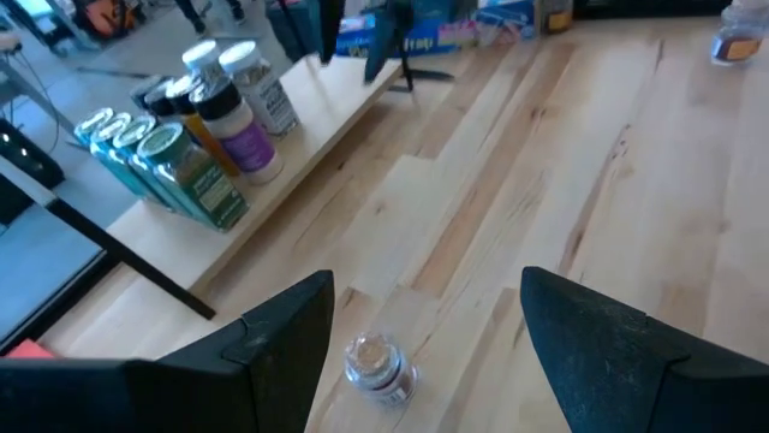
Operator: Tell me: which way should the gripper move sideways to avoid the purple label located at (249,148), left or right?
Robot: right
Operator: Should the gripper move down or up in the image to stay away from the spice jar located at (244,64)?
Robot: down
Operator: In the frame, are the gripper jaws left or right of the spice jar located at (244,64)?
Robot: right
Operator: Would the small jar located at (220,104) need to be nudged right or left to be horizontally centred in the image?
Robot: right
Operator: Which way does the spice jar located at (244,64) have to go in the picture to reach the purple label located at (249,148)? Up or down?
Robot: down
